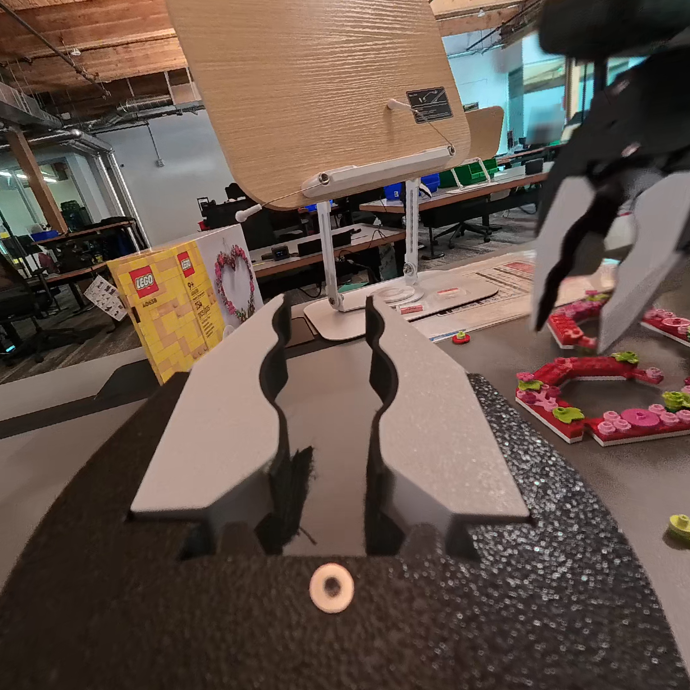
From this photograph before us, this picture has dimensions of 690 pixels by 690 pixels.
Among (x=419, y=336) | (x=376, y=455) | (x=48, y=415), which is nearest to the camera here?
(x=376, y=455)

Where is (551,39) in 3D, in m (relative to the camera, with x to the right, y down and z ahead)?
(0.096, -0.144, 0.173)

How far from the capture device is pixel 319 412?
11.54 inches

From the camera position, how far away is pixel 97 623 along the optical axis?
0.149 ft

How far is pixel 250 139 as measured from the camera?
0.338 m

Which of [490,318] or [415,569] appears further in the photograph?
[490,318]

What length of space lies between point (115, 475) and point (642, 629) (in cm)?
8.6

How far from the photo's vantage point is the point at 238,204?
264.4 centimetres

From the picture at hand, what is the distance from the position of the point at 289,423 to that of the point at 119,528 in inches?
9.04

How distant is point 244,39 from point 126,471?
0.423 m

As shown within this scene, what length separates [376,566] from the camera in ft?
0.175

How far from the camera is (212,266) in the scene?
1.170ft

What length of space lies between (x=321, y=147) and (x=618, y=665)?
16.36 inches

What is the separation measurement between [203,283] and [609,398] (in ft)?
1.081

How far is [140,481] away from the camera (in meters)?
0.066

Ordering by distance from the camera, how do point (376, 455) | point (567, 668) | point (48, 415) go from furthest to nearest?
1. point (48, 415)
2. point (376, 455)
3. point (567, 668)

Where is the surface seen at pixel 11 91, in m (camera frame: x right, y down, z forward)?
(-4.178, -3.162, 4.234)

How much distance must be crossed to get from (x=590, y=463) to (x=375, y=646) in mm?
204

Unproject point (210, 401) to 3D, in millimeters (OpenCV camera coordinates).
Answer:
(-32, 13, 84)

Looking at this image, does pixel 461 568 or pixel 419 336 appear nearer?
pixel 461 568

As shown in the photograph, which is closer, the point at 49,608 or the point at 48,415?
the point at 49,608

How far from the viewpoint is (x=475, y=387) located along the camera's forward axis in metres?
0.092

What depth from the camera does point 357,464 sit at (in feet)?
0.767
